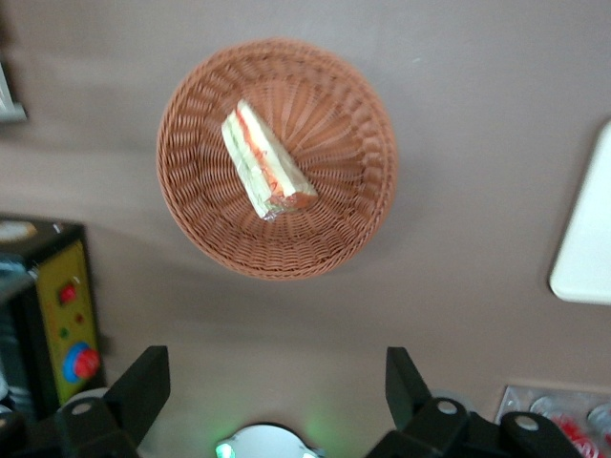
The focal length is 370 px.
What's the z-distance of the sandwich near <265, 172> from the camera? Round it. roughly 40 centimeters
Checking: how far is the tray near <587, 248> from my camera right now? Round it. roughly 52 centimeters
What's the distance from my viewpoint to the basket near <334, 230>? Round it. roughly 51 centimeters
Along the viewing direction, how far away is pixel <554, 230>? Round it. roughly 52 centimeters
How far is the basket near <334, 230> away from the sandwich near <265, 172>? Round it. roughly 15 centimeters
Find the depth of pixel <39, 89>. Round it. roughly 48 centimeters
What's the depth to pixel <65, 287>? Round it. roughly 51 centimeters
